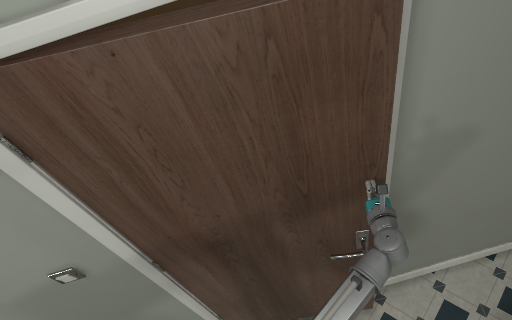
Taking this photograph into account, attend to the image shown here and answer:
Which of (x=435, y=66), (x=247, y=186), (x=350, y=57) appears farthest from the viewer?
(x=247, y=186)

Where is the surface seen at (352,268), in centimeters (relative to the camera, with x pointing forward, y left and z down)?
(91.5, -21.5, 24.1)

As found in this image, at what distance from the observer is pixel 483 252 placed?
7.151ft

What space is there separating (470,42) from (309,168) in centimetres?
45.5

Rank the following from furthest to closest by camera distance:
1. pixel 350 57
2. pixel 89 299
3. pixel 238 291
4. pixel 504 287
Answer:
pixel 504 287 > pixel 238 291 > pixel 89 299 > pixel 350 57

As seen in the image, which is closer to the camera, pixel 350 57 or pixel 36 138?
pixel 350 57

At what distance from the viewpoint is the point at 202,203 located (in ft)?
3.677

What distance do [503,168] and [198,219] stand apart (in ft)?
3.550

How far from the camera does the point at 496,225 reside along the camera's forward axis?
6.309ft

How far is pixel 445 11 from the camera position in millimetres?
823

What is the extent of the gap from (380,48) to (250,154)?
1.225 ft

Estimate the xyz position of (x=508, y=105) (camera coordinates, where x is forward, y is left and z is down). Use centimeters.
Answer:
(114.2, -70.1, -15.1)

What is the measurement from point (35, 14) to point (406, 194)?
1.239 meters

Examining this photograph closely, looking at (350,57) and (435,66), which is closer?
(350,57)

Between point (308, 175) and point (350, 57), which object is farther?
point (308, 175)

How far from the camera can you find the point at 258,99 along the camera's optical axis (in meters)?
0.799

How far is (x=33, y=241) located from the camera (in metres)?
1.159

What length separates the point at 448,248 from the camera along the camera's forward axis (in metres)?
2.039

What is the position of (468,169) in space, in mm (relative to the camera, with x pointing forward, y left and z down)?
(1400, -723, 32)

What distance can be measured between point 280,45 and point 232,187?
0.465m

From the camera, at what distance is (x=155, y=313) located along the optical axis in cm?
185.1

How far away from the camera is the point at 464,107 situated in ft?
3.618

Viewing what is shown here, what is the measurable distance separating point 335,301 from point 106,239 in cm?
71.3
